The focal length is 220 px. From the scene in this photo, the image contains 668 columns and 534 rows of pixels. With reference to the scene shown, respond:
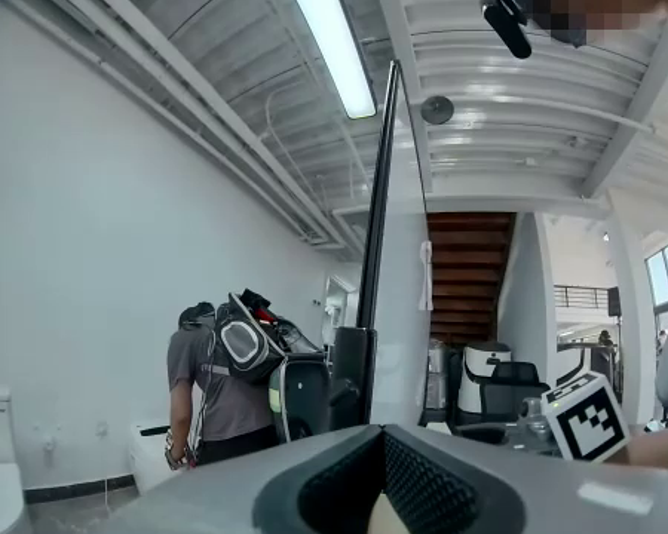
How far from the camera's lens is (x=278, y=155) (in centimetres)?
230.0

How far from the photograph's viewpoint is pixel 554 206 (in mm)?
1577

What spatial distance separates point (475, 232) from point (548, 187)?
0.975 metres

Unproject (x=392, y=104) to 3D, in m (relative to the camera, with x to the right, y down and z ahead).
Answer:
(0.087, -0.279, 0.341)

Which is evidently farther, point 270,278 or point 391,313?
point 270,278

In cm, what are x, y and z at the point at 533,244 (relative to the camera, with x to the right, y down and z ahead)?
(198.3, -32.4, 175.4)

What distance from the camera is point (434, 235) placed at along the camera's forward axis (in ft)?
8.606

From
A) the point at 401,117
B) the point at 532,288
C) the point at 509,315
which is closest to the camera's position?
the point at 401,117

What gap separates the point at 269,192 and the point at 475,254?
102.39 inches

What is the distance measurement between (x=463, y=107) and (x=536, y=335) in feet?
6.786

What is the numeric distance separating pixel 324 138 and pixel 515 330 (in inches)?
113.53

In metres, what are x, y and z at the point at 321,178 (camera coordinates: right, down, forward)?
(-0.159, -1.017, 2.586)

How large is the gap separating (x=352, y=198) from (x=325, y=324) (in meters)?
2.235

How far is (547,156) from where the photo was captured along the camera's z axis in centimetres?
144.1

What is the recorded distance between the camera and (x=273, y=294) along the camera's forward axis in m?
2.876

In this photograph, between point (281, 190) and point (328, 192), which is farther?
point (328, 192)

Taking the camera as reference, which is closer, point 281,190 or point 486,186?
point 486,186

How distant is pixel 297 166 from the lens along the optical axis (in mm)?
2448

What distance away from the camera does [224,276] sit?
226.9 cm

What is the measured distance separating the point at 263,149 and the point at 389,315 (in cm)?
204.4

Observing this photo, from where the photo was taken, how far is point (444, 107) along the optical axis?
1.156m

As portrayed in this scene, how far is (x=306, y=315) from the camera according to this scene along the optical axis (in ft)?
11.308

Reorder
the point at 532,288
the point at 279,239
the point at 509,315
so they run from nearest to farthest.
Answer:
1. the point at 532,288
2. the point at 509,315
3. the point at 279,239
